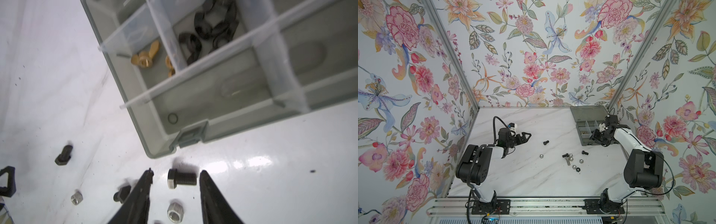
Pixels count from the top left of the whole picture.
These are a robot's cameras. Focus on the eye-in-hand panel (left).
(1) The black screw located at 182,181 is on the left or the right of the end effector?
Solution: right
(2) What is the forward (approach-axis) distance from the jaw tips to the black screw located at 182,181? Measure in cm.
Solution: 5.1
